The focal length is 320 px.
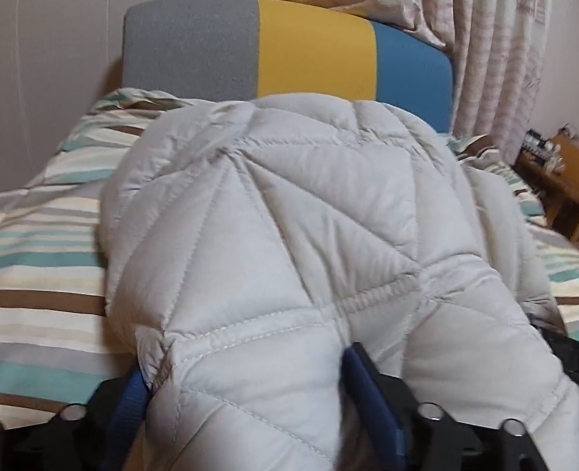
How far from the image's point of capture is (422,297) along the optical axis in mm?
120

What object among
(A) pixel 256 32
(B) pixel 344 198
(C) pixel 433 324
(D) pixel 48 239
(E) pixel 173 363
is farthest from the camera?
(A) pixel 256 32

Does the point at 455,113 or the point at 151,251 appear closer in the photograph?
the point at 151,251

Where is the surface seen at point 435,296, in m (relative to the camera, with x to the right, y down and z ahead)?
(0.061, 0.024, 0.121)

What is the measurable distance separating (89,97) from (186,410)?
4.159 ft

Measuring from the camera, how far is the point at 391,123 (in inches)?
7.13

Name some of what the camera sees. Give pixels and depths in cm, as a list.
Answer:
- quilted jacket (303, 256): 12.3 cm
- headboard (287, 51): 80.6 cm

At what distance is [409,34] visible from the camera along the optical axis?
0.929m

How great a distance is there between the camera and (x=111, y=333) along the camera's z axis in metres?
0.182

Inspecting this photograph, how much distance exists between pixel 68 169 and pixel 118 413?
46.2 centimetres

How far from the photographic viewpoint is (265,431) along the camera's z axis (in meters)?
0.078

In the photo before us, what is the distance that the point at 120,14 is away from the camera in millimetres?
811

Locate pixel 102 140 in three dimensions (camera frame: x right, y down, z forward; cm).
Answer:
(-33.9, -18.8, 49.9)

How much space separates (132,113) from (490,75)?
4.515 feet

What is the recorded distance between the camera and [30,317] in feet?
0.553

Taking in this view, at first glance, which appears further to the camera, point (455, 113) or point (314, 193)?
point (455, 113)

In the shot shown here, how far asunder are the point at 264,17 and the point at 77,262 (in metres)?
0.853

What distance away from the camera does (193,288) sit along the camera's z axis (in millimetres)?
105
